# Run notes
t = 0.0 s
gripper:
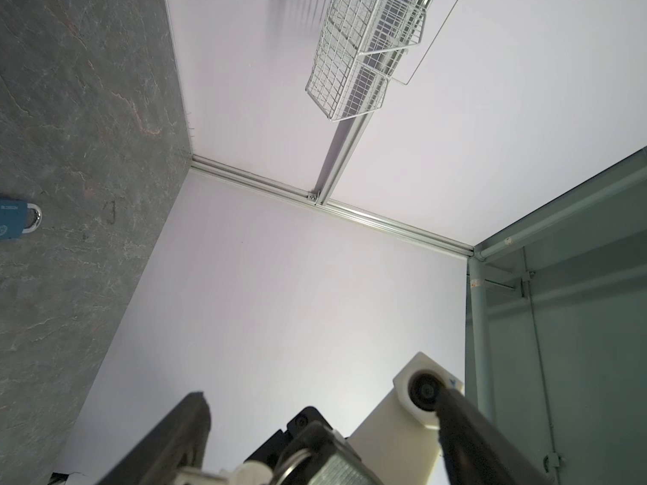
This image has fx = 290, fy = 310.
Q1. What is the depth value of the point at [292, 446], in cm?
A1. 9.5 centimetres.

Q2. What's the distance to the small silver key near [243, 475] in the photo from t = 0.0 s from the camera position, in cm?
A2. 8.9 centimetres.

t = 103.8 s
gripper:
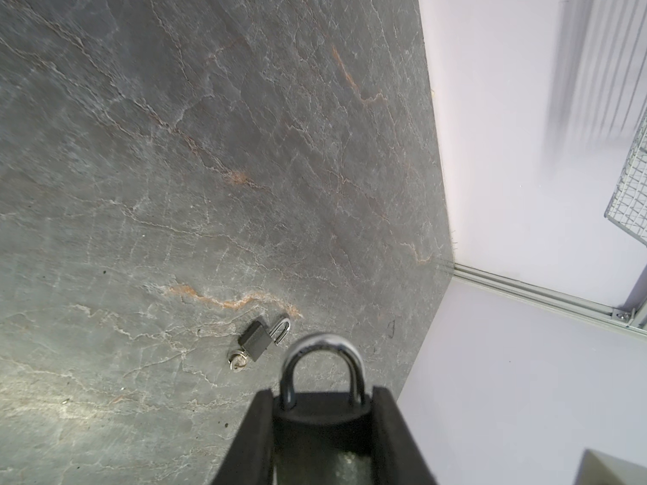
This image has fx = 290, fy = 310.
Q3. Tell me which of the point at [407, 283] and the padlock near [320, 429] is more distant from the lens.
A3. The point at [407, 283].

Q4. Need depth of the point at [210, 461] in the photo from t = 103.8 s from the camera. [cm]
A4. 29.9 centimetres.

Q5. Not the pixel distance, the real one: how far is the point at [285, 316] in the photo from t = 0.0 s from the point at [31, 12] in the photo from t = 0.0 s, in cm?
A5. 67.1 centimetres.

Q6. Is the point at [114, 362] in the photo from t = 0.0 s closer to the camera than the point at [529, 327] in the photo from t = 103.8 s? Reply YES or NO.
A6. YES.

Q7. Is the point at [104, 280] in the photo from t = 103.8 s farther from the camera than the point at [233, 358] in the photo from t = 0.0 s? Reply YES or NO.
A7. NO.

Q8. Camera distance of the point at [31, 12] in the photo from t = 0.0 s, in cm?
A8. 25.7 centimetres.

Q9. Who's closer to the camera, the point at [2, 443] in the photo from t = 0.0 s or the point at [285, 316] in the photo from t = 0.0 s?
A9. The point at [2, 443] in the photo from t = 0.0 s.

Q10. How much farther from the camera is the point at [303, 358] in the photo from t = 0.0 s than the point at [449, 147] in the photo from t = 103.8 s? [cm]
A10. 16.9 centimetres.

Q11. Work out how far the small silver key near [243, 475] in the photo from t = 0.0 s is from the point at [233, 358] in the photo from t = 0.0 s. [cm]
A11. 67.9 centimetres.

